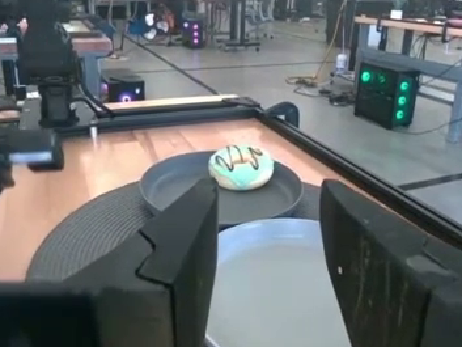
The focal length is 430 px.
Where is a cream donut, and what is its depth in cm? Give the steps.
Position in the image: (242, 164)
Opposite edges: (210, 168), (272, 168)
Size in the image = 272 - 210 = 62 px
Physical size ≈ 7.9 cm
Distance = focal length * physical size / size in the image = 430 * 7.9 / 62 = 54.8 cm
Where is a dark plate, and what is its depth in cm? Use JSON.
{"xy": [271, 200], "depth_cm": 50.2}
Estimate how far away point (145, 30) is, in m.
5.046
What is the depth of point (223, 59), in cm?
495.5
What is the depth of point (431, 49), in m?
3.494
